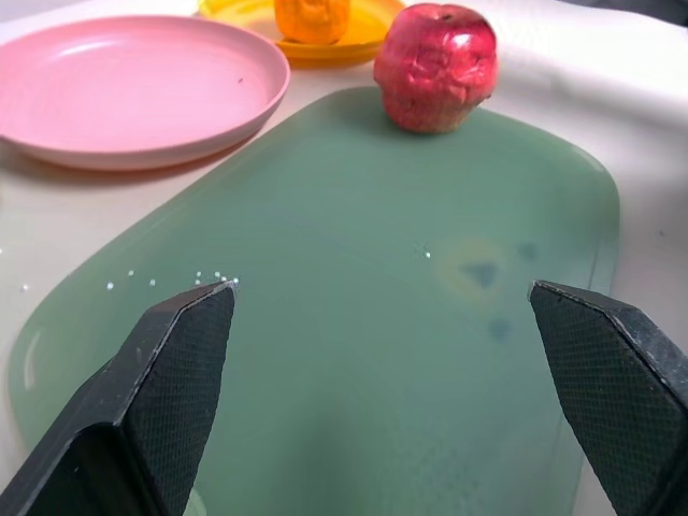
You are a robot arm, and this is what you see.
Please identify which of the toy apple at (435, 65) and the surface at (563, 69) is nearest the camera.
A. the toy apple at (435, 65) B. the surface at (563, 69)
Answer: A
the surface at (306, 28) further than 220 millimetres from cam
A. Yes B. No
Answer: A
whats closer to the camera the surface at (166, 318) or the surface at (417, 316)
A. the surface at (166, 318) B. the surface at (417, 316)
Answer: A
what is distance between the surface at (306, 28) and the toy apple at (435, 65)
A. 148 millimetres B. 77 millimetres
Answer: A
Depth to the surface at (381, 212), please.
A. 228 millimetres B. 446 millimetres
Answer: A
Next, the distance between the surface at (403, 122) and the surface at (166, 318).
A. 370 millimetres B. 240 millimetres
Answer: B
